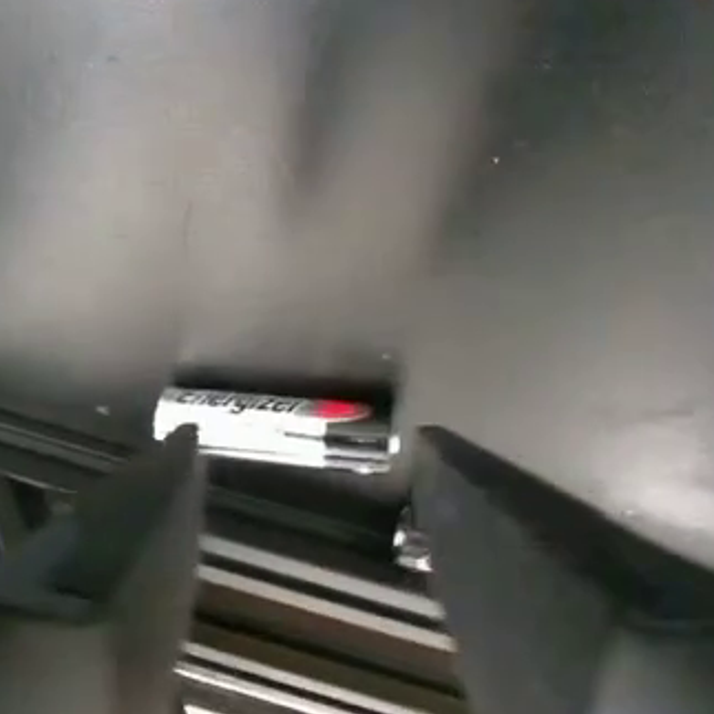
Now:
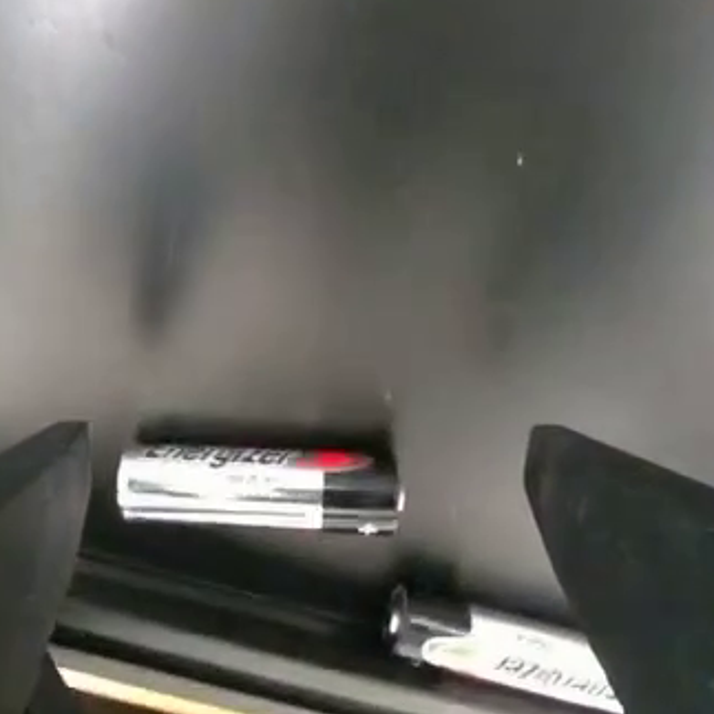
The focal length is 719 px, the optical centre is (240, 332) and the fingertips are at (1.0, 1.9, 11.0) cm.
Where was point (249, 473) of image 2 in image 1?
[262, 419]
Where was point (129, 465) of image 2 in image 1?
[164, 407]
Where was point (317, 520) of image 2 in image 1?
[319, 460]
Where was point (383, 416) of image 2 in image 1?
[388, 370]
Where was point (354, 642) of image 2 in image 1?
[369, 549]
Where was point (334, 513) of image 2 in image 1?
[334, 455]
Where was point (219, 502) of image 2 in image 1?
[237, 442]
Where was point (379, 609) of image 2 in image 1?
[390, 522]
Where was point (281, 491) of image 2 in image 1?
[290, 435]
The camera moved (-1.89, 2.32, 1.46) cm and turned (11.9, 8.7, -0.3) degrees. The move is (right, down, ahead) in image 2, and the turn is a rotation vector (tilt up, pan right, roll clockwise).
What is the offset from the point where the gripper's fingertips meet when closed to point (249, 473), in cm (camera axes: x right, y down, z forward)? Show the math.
Match in image 1: (262, 419)
Lens distortion: small
Corrected for the turn = (262, 419) rotated by (-11.9, -8.7, 0.3) degrees = (149, 578)
Disparity in y = 578 - 473 = 105 px
Pixels from centre = 578 - 332 = 246 px
Depth = (focal length × move down - pixels from centre × move ahead) / disparity = (719 × 2.32 - 246 × 1.46) / 105 = (1668.08 - 359.16) / 105 = 1308.92 / 105 = 12.5 cm
Right of the camera = (x - centre x) × depth / focal length = (249 - 240) × 12.5 / 719 = 0.2 cm
Down from the camera = (y - centre y) × depth / focal length = (473 - 332) × 12.5 / 719 = 2.5 cm
Offset = (right, down, depth) - fingertips = (0.2, 2.5, 12.5) - (1.0, 1.9, 11.0) = (-0.8, 0.6, 1.5) cm
Between the fingers? maybe
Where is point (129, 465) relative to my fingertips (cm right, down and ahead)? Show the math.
Match in image 1: (164, 407)
Lens distortion: small
Corrected for the turn = (164, 407) rotated by (-11.9, -8.7, 0.3) degrees = (44, 568)
Disparity in y = 568 - 465 = 103 px
Pixels from centre = 568 - 332 = 236 px
Depth = (focal length × move down - pixels from centre × move ahead) / disparity = (719 × 2.32 - 236 × 1.46) / 103 = (1668.08 - 344.56) / 103 = 1323.52 / 103 = 12.8 cm
Right of the camera = (x - centre x) × depth / focal length = (129 - 240) × 12.8 / 719 = -2.0 cm
Down from the camera = (y - centre y) × depth / focal length = (465 - 332) × 12.8 / 719 = 2.4 cm
Offset = (right, down, depth) - fingertips = (-2.0, 2.4, 12.8) - (1.0, 1.9, 11.0) = (-3.0, 0.5, 1.8) cm
Between the fingers? no
